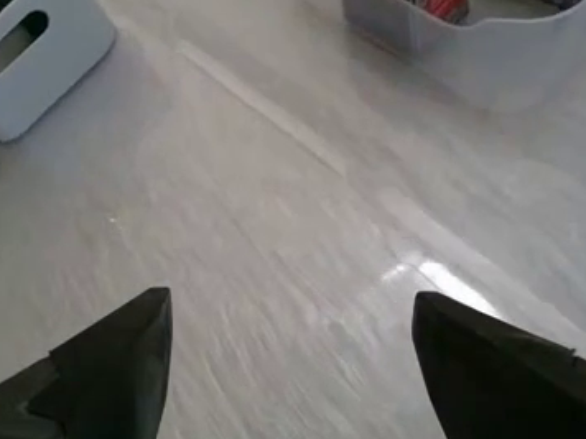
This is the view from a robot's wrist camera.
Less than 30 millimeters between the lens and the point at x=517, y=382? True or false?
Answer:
False.
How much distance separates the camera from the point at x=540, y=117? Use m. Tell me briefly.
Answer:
The point at x=540, y=117 sits 0.295 meters from the camera.
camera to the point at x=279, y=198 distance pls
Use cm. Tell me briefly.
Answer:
Seen from the camera, the point at x=279, y=198 lies at a depth of 31.6 centimeters.
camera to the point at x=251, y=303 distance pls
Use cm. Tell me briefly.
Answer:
The point at x=251, y=303 is at a depth of 29.5 centimeters.
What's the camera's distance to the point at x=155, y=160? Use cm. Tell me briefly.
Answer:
Seen from the camera, the point at x=155, y=160 lies at a depth of 35.0 centimeters.
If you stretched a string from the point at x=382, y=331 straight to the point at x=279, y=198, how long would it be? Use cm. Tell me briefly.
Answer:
The point at x=279, y=198 lies at a distance from the point at x=382, y=331 of about 9.8 centimeters.
